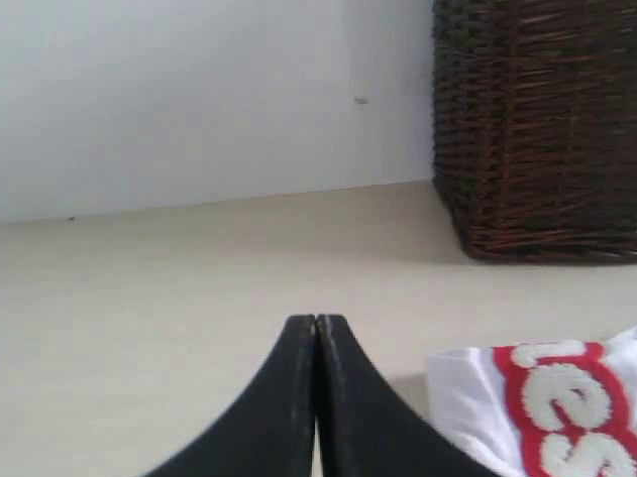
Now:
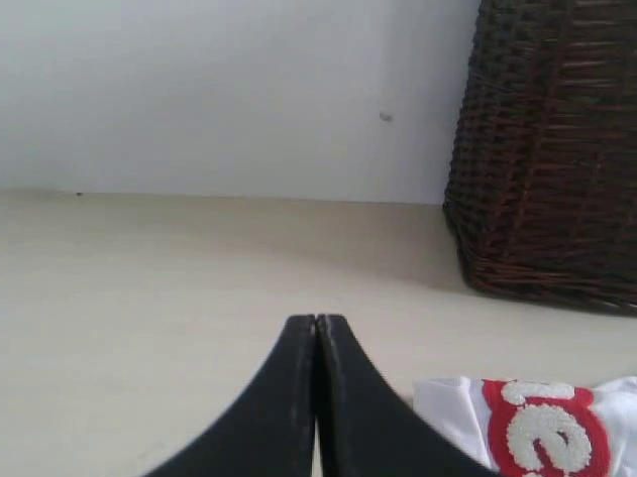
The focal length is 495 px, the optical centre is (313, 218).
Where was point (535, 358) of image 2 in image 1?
[543, 318]
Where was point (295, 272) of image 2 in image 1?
[294, 272]
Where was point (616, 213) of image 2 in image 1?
[600, 160]
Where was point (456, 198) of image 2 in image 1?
[443, 170]
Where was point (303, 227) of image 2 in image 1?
[297, 225]
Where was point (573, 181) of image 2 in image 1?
[552, 136]
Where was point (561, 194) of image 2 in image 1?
[543, 151]
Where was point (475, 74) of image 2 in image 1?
[441, 44]
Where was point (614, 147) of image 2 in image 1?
[586, 96]
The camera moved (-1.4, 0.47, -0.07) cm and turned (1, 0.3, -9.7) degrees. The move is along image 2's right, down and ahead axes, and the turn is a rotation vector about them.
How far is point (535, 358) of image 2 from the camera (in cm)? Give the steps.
Same point in image 1: (543, 318)
Lens distortion: small
With the camera's turn undone = (543, 318) rotated by (-1, -0.3, 9.7) degrees = (520, 364)
Parallax in x = 520 − 535 = -15 px
Pixels from centre = 520 − 313 = 207 px
Depth = (focal length × move right − pixels from centre × move ahead) ÷ parallax = (495 × (-1.4) − 207 × (-0.07)) ÷ (-15) = (-693 − (-14.49)) ÷ (-15) = -678.51 ÷ (-15) = 45.2 cm
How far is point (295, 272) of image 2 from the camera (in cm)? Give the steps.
Same point in image 1: (294, 272)
Lens distortion: small
With the camera's turn undone = (294, 272) rotated by (-1, -0.3, 9.7) degrees = (282, 277)
Parallax in x = 282 − 295 = -13 px
Pixels from centre = 282 − 313 = -31 px
Depth = (focal length × move right − pixels from centre × move ahead) ÷ parallax = (495 × (-1.4) − (-31) × (-0.07)) ÷ (-13) = (-693 − 2.17) ÷ (-13) = -695.17 ÷ (-13) = 53.5 cm
